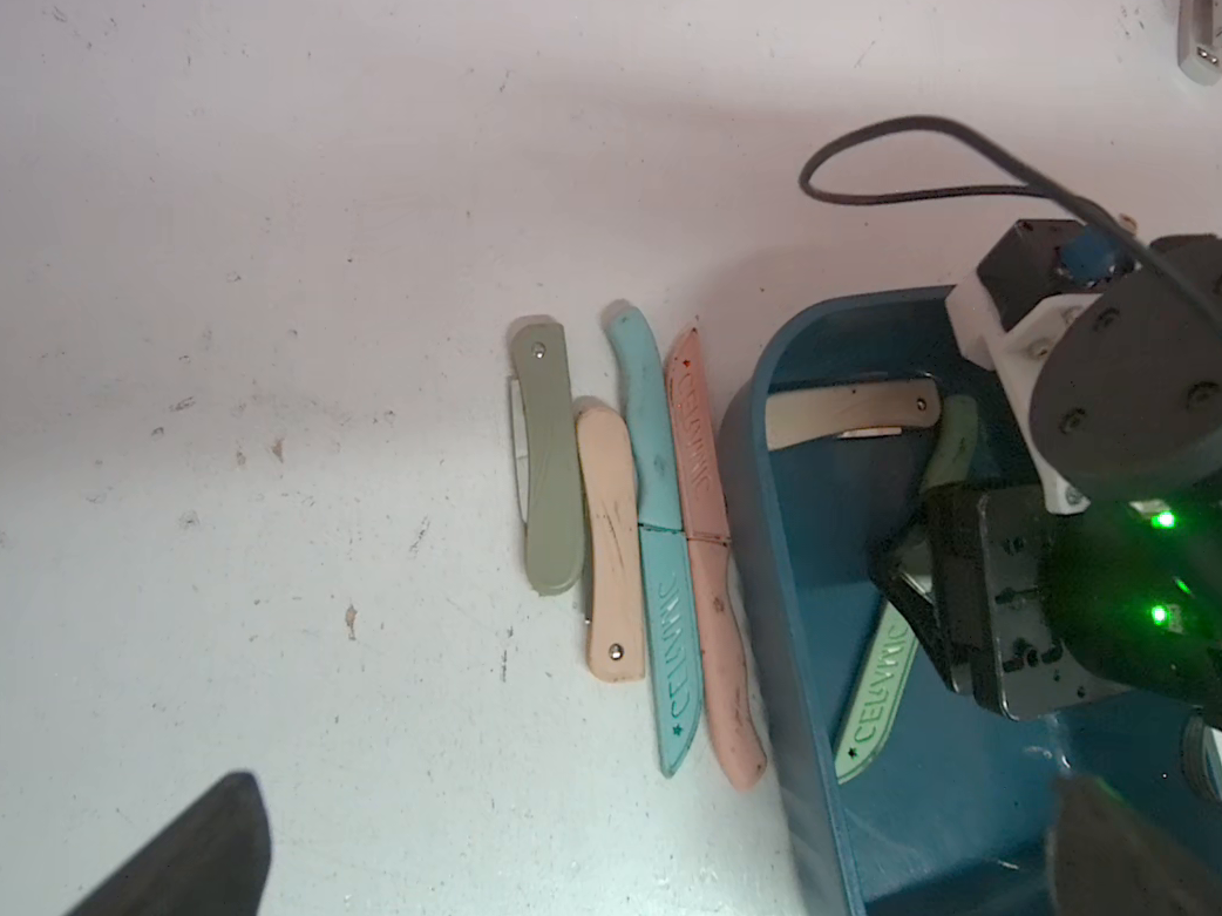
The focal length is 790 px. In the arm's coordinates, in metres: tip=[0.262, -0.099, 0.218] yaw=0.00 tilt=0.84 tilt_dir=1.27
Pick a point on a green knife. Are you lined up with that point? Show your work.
Green knife: at (874, 700)
Spot straight below the gripper: (461, 711)
Error right in the picture ≈ 0.163 m
Error up in the picture ≈ 0.001 m
Picture right, in the arm's axes = (cos(yaw), sin(yaw)) = (cos(0.00), sin(0.00)) = (1.000, 0.000)
Picture up, in the arm's axes = (-sin(yaw), cos(yaw)) = (0.000, 1.000)
Move = error right × picture right + error up × picture up = 0.163 × (1.000, 0.000) + 0.001 × (0.000, 1.000) = (0.163, 0.001) m
Goal = tip + move = (0.262, -0.099) + (0.163, 0.001) = (0.425, -0.098) m
Distance to move = √(0.163² + 0.001²) = 0.163 m
Lined up (within 0.02 m)? 0.163 ≥ 0.02, so no
